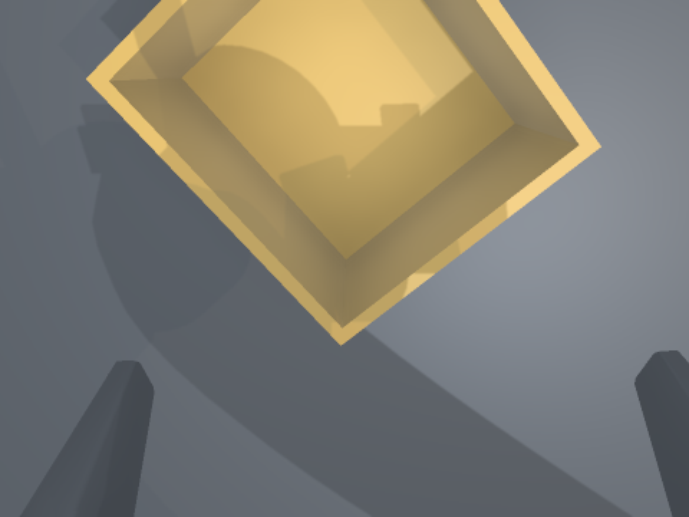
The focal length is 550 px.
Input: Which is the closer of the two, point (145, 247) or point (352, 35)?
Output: point (352, 35)
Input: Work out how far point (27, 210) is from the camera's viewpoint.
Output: 25.5 cm
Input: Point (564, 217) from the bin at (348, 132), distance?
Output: 10.7 cm
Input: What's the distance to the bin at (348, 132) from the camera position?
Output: 23.8 cm
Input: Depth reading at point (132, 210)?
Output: 25.4 cm
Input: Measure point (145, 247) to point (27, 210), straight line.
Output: 5.5 cm
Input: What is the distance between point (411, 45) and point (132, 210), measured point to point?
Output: 14.4 cm
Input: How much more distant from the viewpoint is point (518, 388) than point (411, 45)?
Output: 5.5 cm
